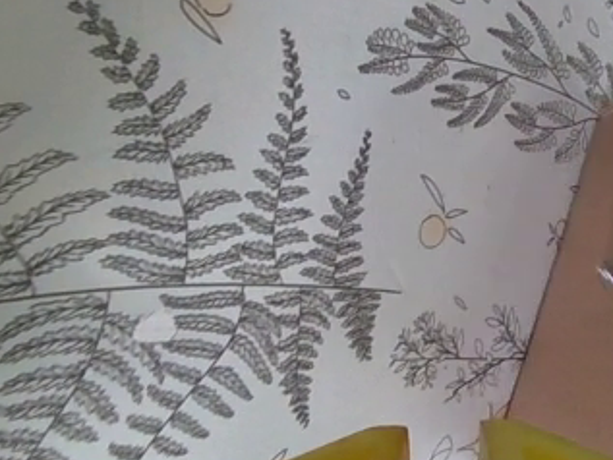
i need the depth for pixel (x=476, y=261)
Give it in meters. 0.184 m or so.
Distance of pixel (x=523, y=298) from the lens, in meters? Pixel (x=523, y=298) sits about 0.198 m away.
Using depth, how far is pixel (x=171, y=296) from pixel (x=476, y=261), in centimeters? They're about 8.0 cm apart.
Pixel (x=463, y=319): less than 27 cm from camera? Yes
